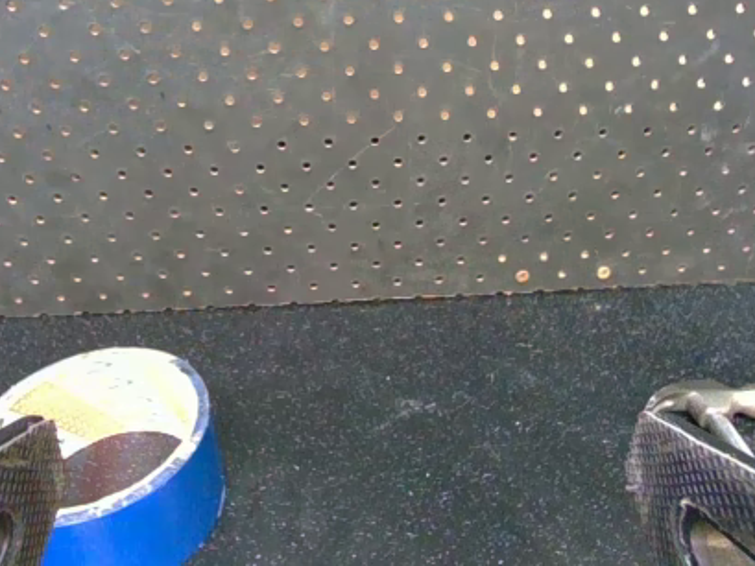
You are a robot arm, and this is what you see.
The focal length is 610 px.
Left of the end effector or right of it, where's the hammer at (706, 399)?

Right.

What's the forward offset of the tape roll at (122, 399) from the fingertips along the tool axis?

5.5 inches.

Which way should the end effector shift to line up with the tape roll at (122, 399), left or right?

Left.

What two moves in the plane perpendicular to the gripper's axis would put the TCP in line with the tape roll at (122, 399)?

4.3 inches to the left, 5.0 inches down.

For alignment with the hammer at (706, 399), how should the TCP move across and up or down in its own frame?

6.6 inches to the right, 5.1 inches down.

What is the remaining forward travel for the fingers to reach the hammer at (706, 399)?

5.7 inches.

